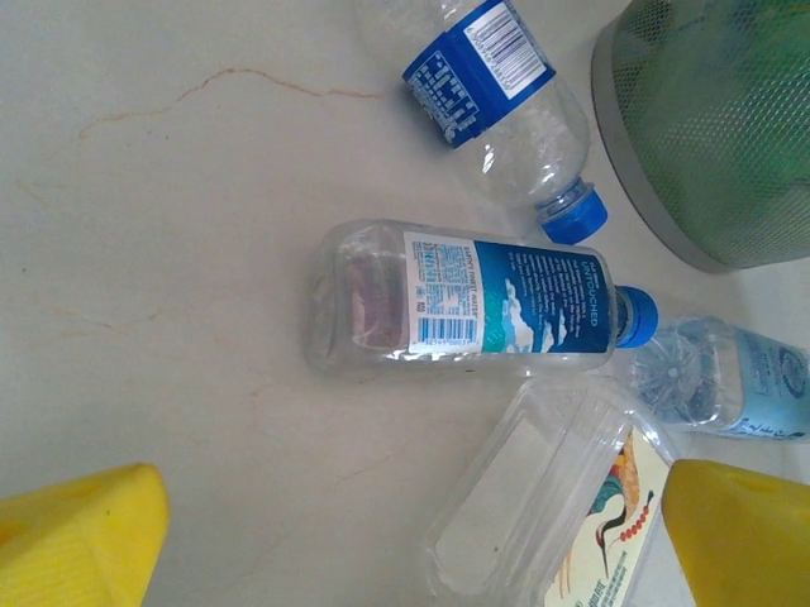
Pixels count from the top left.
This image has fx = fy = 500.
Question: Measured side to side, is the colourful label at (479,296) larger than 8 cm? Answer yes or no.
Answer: No.

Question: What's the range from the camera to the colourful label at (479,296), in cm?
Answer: Roughly 16.9 cm.

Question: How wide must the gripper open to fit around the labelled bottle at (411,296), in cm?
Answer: Roughly 4.8 cm.

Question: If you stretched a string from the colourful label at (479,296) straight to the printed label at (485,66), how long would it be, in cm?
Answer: Roughly 10.0 cm.

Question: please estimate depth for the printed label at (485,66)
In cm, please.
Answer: Roughly 20.2 cm.

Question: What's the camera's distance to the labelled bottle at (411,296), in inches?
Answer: Roughly 6.3 in.

